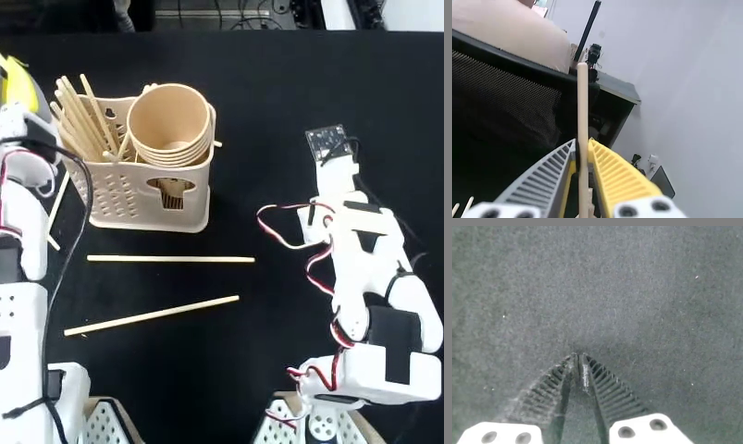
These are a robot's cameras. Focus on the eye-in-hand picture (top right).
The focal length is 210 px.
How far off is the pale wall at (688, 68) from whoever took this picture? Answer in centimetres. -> Roughly 157.3 cm from the viewpoint.
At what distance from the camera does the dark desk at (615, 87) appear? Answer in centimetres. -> It's 180.8 cm away.
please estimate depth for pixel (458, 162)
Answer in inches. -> Somewhere near 15.0 in.
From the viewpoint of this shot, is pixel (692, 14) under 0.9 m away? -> Nope.
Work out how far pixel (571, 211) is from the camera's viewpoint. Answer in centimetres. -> Somewhere near 38.4 cm.
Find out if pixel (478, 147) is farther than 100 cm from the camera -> Nope.
